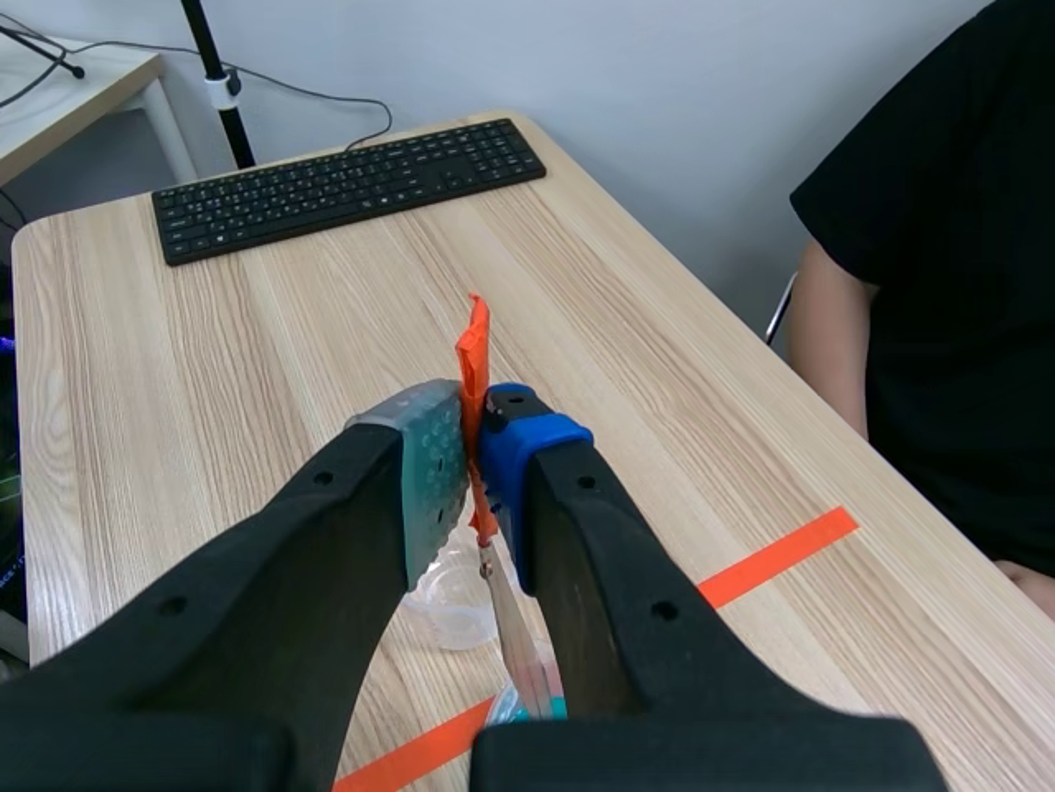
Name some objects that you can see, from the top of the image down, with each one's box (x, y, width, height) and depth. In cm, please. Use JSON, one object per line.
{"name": "black metal pole", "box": [181, 0, 75, 168], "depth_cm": 69.9}
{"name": "white side table", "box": [0, 38, 198, 147], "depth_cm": 89.2}
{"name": "black keyboard", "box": [152, 119, 394, 147], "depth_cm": 68.5}
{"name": "orange tape", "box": [333, 507, 524, 285], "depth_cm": 37.8}
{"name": "clear plastic cup", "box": [402, 525, 96, 125], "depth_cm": 43.5}

